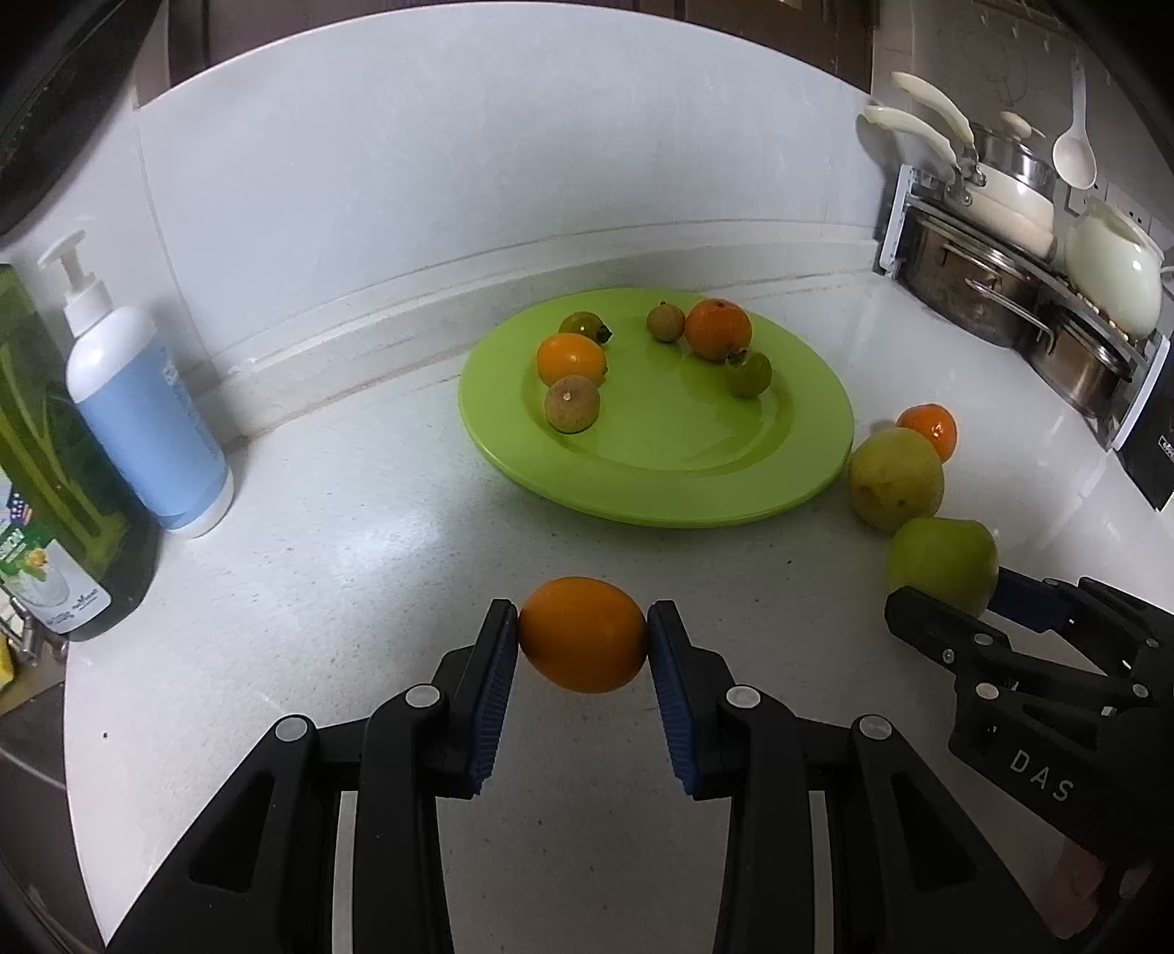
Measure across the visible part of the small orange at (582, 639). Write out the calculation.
Actual size ≈ 3.0 cm
Edges: (582, 577), (582, 692)
Apparent size = 692 - 577 = 115 px
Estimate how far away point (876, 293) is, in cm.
40.4
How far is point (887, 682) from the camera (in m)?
0.137
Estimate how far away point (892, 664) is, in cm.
14.1
